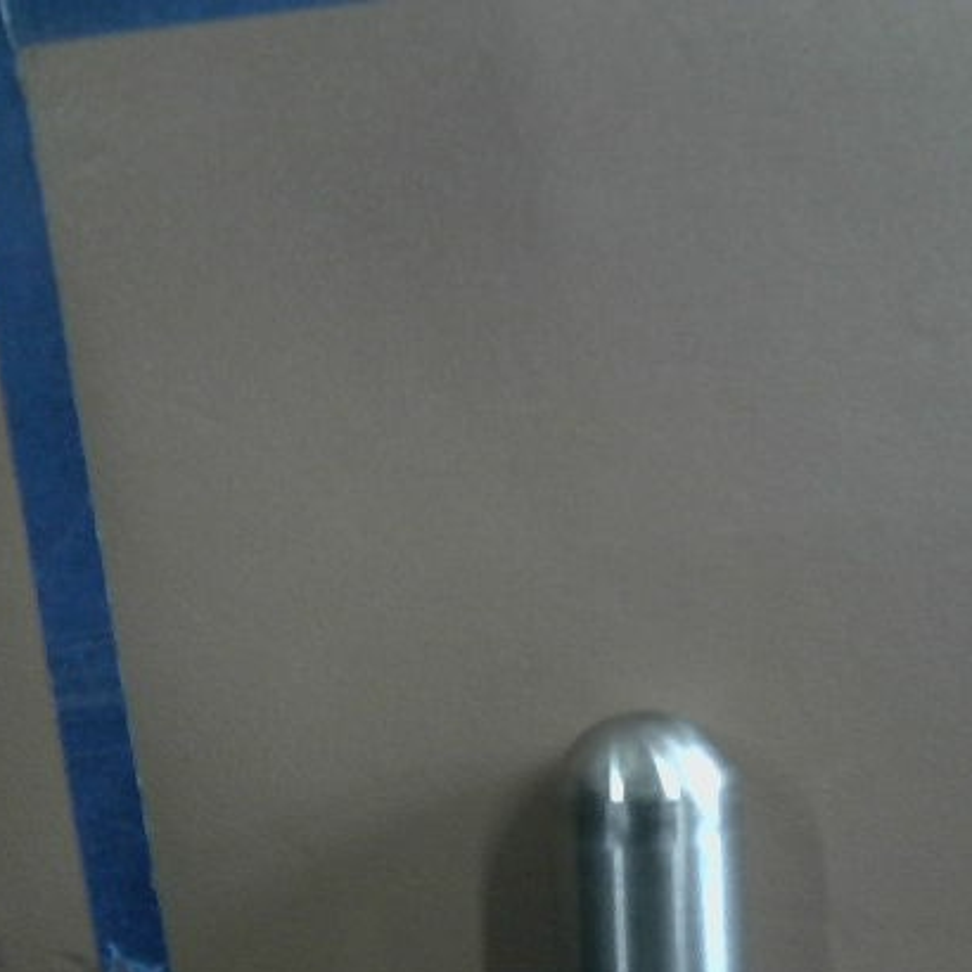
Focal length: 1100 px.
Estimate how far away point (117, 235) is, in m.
0.147
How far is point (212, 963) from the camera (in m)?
0.154
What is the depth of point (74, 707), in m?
0.151
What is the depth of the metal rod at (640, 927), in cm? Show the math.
True span ≈ 2.1 cm
Opposite edges: (580, 929), (738, 924)
Span in the image = √((738 - 580)² + (929 - 924)²) = 158 px
Distance from the camera = focal length × true span / span in the image = 1100 × 2.1 / 158 = 14.6 cm
